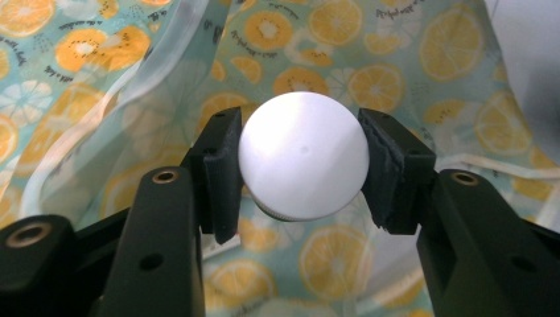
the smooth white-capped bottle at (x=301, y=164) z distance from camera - 7.8 centimetres.
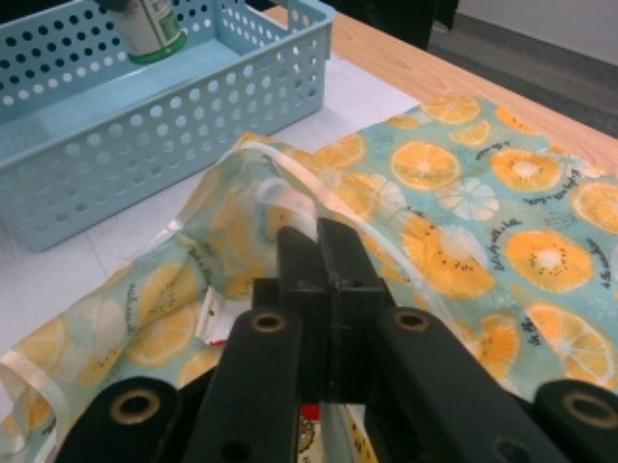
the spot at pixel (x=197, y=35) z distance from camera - 46.5 centimetres.
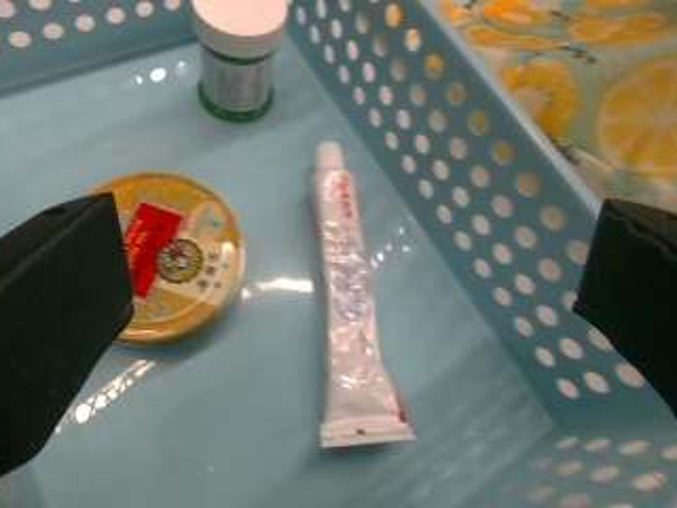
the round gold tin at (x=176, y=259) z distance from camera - 17.7 centimetres.
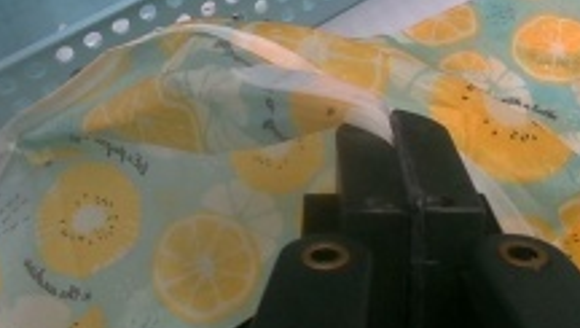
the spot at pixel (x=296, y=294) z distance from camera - 6.8 centimetres.
